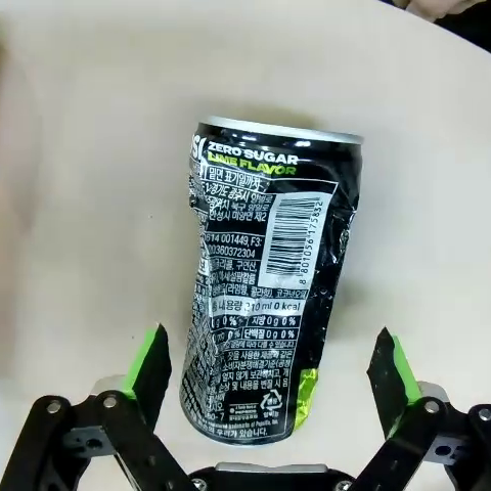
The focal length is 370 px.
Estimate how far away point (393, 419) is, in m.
0.11
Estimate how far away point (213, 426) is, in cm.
12.1
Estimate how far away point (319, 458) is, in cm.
19.8
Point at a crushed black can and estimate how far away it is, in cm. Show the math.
Pixel: (263, 277)
Opposite edges: (196, 278), (334, 288)
Span in the image = √((334 - 196)² + (288 - 278)²) = 138 px
True span ≈ 4.2 cm
Distance = focal length × true span / span in the image = 370 × 4.2 / 138 = 11.3 cm
